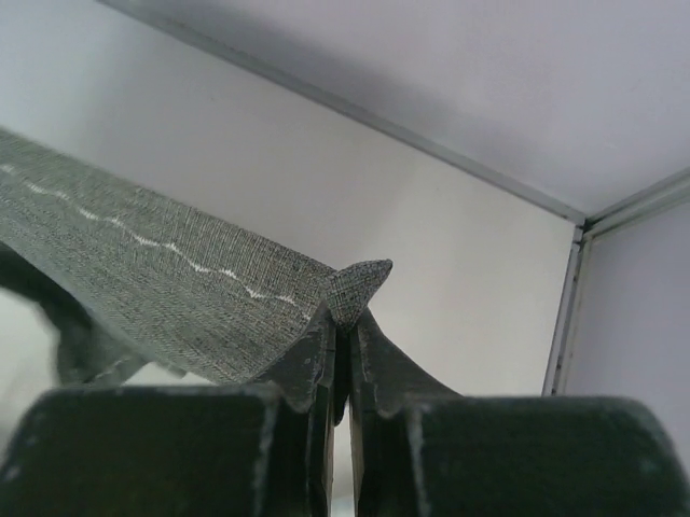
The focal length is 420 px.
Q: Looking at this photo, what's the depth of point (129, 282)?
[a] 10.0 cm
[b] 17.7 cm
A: [b] 17.7 cm
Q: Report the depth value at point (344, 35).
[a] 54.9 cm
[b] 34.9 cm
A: [a] 54.9 cm
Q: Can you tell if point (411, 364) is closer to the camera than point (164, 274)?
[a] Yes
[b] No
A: [a] Yes
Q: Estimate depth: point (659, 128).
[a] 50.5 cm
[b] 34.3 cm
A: [a] 50.5 cm
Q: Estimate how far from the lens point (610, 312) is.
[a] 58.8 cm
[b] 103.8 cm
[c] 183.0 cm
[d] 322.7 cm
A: [a] 58.8 cm
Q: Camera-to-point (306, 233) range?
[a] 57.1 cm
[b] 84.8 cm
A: [a] 57.1 cm
